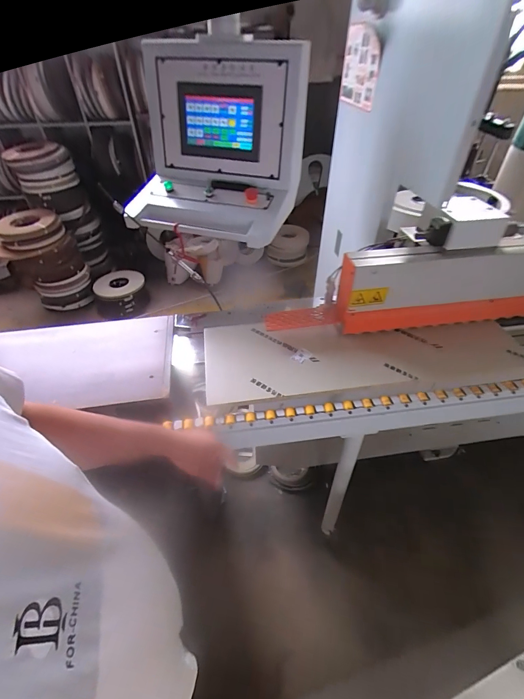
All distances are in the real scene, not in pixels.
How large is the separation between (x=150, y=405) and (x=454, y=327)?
3.058ft

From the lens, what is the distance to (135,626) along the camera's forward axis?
0.987 feet

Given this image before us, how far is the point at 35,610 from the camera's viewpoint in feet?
0.696

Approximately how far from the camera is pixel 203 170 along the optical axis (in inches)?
43.58

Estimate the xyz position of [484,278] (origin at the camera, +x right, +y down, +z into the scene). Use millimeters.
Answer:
(634, -203, 936)

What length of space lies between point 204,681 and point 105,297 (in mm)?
2426

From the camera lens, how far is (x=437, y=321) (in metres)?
1.012

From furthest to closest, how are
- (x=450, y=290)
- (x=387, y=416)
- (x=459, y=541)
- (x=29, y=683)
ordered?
1. (x=459, y=541)
2. (x=450, y=290)
3. (x=387, y=416)
4. (x=29, y=683)

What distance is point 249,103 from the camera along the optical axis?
37.99 inches

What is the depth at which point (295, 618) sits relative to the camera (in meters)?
1.221

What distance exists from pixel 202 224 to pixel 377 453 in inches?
49.40

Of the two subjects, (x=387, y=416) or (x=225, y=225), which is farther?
(x=225, y=225)

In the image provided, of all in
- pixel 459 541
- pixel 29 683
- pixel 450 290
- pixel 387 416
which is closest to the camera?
pixel 29 683

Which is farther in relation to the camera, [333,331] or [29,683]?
[333,331]

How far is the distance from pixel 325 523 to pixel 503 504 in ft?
2.834

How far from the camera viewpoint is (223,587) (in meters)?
1.233

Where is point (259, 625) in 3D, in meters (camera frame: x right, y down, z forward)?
(-0.010, 0.989, 1.180)

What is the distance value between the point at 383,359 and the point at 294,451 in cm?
69.4

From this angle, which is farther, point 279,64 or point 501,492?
point 501,492

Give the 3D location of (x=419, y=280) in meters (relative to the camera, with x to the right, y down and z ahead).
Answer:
(0.429, -0.187, 0.897)

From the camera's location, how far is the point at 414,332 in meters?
1.006

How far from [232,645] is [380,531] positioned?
740 mm

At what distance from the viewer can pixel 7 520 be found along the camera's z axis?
0.728ft
